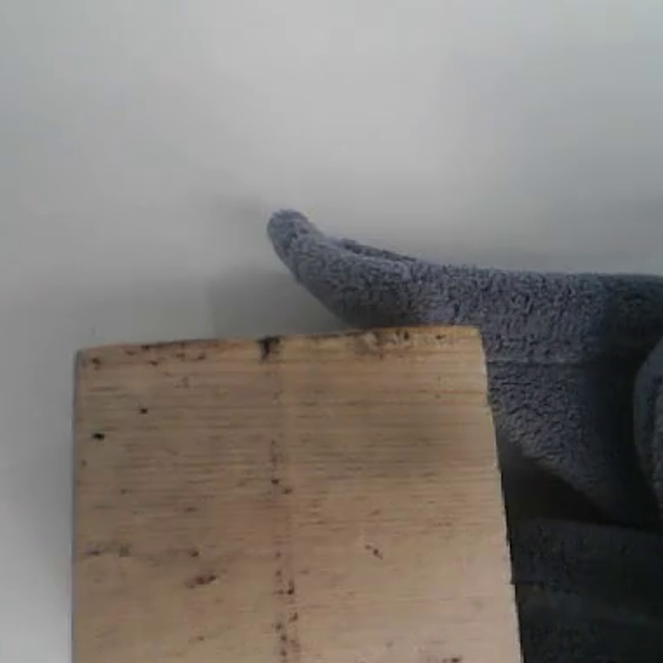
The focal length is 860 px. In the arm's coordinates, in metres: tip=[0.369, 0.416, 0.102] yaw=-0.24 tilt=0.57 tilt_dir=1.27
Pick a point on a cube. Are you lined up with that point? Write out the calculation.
Cube: at (291, 549)
Going straight down, the gripper lands at: (322, 611)
Offset right in the image ≈ -0.006 m
Offset up in the image ≈ 0.011 m
Image right, in the arm's axes = (cos(yaw), sin(yaw)) = (cos(-0.24), sin(-0.24)) = (0.971, -0.238)
Image up, in the arm's axes = (-sin(yaw), cos(yaw)) = (0.238, 0.971)
Move = offset right × image right + offset up × image up = -0.006 × (0.971, -0.238) + 0.011 × (0.238, 0.971) = (-0.003, 0.012) m
New position = tip + move = (0.369, 0.416) + (-0.003, 0.012) = (0.366, 0.428) m
Length of the move = √((-0.003)² + 0.012²) = 0.012 m
Lined up (within 0.02 m)? 0.012 < 0.02, so yes
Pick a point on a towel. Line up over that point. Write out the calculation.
Towel: at (608, 399)
Going straight down, the gripper lands at: (322, 611)
Offset right in the image ≈ 0.069 m
Offset up in the image ≈ 0.048 m
Image right, in the arm's axes = (cos(yaw), sin(yaw)) = (cos(-0.24), sin(-0.24)) = (0.971, -0.238)
Image up, in the arm's axes = (-sin(yaw), cos(yaw)) = (0.238, 0.971)
Move = offset right × image right + offset up × image up = 0.069 × (0.971, -0.238) + 0.048 × (0.238, 0.971) = (0.078, 0.030) m
New position = tip + move = (0.369, 0.416) + (0.078, 0.030) = (0.447, 0.446) m
Length of the move = √(0.078² + 0.030²) = 0.084 m
Already lined up (within 0.02 m)? 0.084 ≥ 0.02, so no
